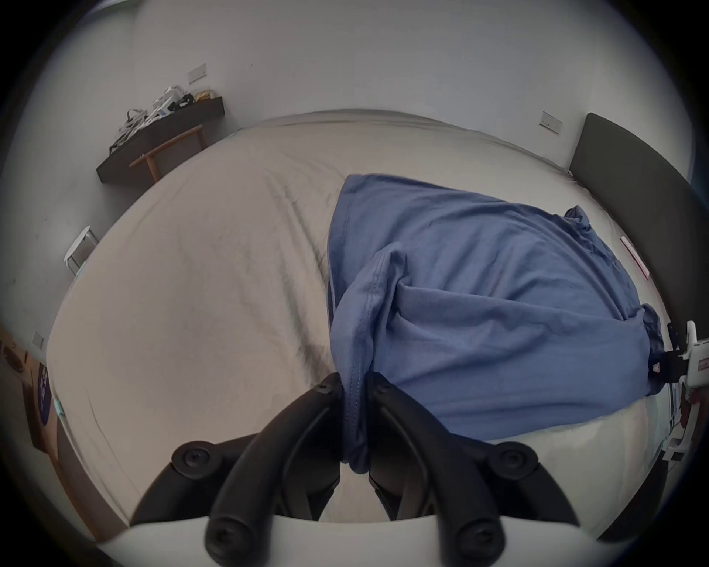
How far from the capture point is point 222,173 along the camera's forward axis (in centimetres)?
39.5

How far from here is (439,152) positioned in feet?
1.510

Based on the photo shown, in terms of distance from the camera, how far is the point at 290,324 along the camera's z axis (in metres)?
0.170

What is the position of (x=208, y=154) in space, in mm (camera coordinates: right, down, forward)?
(-548, -486, 560)

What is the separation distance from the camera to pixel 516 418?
11.3cm

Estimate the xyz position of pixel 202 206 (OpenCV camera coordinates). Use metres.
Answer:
(-0.276, -0.141, 0.300)

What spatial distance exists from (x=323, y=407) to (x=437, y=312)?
0.407 feet

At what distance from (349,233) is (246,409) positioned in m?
0.203

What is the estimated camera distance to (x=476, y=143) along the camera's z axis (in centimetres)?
60.9

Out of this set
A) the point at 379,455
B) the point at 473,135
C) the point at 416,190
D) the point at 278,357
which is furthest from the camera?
the point at 473,135

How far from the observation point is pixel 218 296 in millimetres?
185

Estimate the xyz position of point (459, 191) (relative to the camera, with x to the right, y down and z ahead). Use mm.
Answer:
(170, -151, 293)

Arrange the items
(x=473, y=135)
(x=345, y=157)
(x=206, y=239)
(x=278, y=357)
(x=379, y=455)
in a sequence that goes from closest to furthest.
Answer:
(x=379, y=455)
(x=278, y=357)
(x=206, y=239)
(x=345, y=157)
(x=473, y=135)

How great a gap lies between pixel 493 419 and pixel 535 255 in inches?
8.59

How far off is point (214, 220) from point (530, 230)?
0.494 meters

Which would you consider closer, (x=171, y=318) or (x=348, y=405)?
(x=348, y=405)

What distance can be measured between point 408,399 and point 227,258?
236mm

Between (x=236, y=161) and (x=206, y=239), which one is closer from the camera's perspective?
(x=206, y=239)

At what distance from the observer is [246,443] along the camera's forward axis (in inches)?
2.07

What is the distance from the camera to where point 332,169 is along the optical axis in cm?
35.6

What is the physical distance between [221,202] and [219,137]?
4.410 ft

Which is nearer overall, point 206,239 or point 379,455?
point 379,455

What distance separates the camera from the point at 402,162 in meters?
0.387
